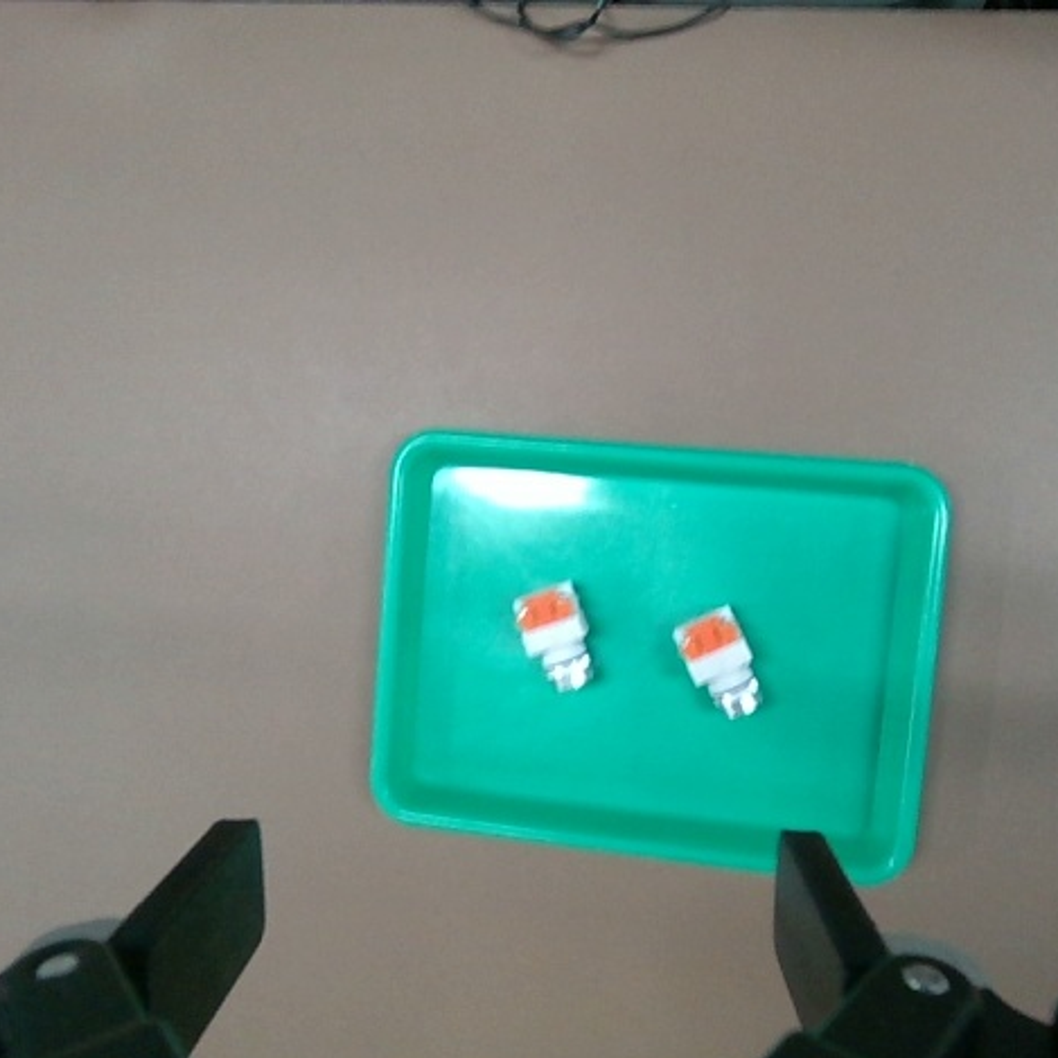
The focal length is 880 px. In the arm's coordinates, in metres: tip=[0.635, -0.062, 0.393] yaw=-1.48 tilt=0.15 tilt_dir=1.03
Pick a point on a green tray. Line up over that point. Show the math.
Green tray: at (822, 551)
Where the gripper would land: (638, 648)
Offset right in the image ≈ 0.114 m
Offset up in the image ≈ 0.059 m
Image right, in the arm's axes = (cos(yaw), sin(yaw)) = (cos(-1.48), sin(-1.48)) = (0.091, -0.996)
Image up, in the arm's axes = (-sin(yaw), cos(yaw)) = (0.996, 0.091)
Move = offset right × image right + offset up × image up = 0.114 × (0.091, -0.996) + 0.059 × (0.996, 0.091) = (0.069, -0.108) m
Goal = tip + move = (0.635, -0.062) + (0.069, -0.108) = (0.704, -0.170) m
Distance to move = √(0.069² + (-0.108)²) = 0.128 m
Lined up before moving (within 0.02 m)? 0.128 ≥ 0.02, so no
